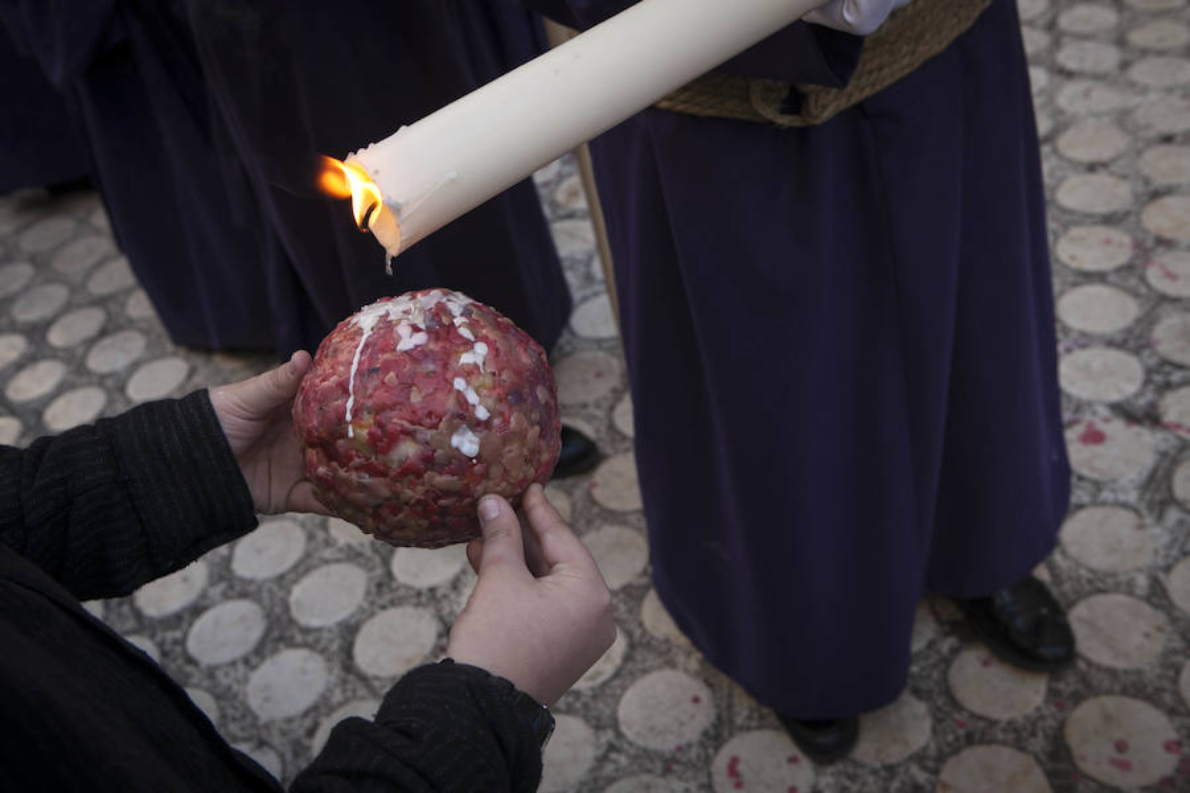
**Hey, how wide's the candle flame located at (352,188)?**
0.02 m

**Say which is more distant from the camera: the candle flame located at (352,188) or the black leather shoe located at (1022,627).**
the black leather shoe

**how far is it the black leather shoe located at (1022,627) to the candle flame located at (352,188)**
0.95 m

